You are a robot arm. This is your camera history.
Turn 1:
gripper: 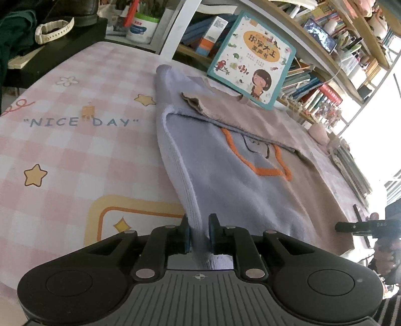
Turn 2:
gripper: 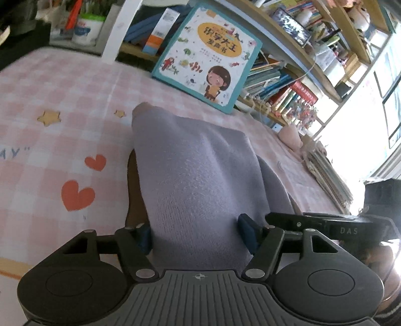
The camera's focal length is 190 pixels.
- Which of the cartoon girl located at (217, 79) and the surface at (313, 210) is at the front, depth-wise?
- The surface at (313, 210).
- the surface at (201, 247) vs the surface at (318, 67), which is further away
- The surface at (318, 67).
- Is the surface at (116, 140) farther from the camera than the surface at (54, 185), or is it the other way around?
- The surface at (116, 140).
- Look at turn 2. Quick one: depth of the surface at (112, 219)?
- 150 mm.
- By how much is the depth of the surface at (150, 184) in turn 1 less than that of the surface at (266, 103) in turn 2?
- 497 mm.
